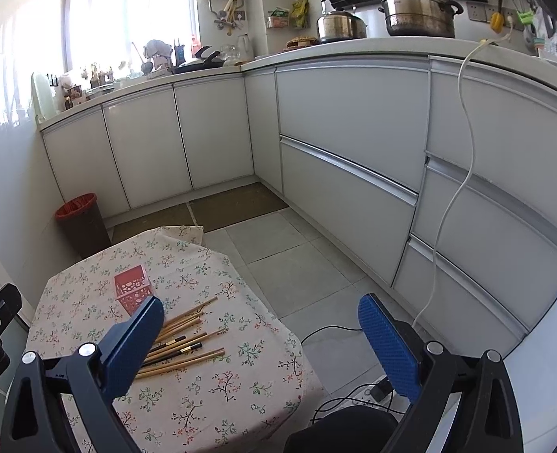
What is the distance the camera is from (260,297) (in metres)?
0.800

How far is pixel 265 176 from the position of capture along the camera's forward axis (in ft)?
4.496

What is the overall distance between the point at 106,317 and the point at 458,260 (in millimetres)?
809

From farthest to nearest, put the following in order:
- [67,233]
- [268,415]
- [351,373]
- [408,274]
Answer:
[67,233] → [408,274] → [351,373] → [268,415]

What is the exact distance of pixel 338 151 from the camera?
28.99 inches

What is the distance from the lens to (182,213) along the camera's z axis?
1301mm

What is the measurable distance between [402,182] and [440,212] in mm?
128

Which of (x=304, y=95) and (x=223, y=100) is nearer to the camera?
(x=304, y=95)

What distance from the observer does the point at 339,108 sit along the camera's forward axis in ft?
2.143

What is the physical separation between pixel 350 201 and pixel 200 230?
508mm

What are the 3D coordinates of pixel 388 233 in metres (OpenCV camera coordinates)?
(0.315, 0.020, 0.643)

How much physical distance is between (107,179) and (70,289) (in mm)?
813

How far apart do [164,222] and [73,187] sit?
59.6cm

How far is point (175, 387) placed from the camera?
0.310 metres

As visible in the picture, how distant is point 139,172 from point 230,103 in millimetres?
632

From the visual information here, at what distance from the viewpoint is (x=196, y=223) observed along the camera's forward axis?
3.932 ft

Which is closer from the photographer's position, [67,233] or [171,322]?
[171,322]

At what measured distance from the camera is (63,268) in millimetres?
816

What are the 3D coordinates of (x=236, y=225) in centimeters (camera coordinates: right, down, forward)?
(-20.4, -0.5, 117.7)

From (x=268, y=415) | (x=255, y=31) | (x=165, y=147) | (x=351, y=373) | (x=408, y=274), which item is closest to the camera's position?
(x=268, y=415)

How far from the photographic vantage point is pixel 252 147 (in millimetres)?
1394

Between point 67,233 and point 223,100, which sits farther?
point 223,100

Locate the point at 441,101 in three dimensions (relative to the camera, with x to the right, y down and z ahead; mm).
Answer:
(327, -246, 350)
